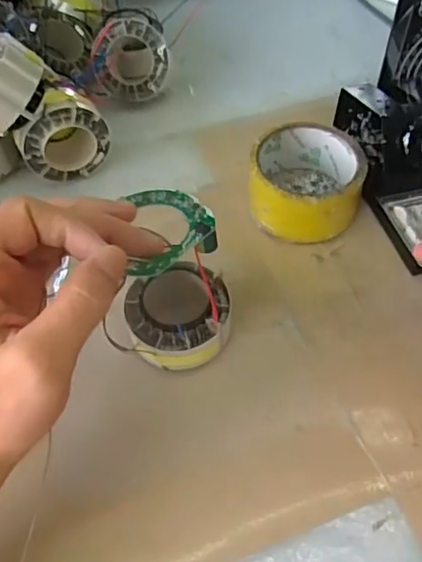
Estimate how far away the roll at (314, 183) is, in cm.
44.0
